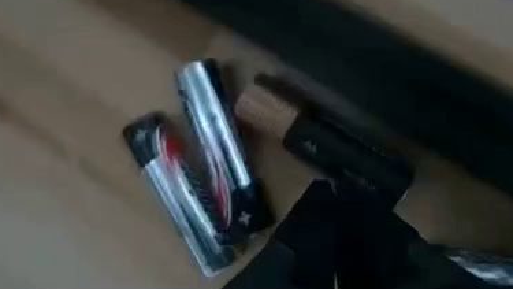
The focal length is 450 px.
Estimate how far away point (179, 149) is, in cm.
12.7
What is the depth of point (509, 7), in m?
0.105
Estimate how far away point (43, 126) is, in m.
0.150
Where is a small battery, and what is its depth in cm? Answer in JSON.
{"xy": [183, 195], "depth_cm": 12.2}
